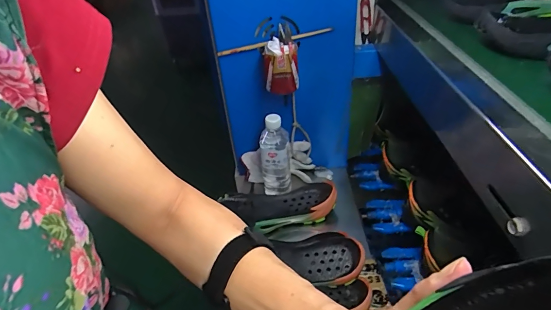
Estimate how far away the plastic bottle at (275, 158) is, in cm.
77.3
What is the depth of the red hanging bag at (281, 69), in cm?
68.4
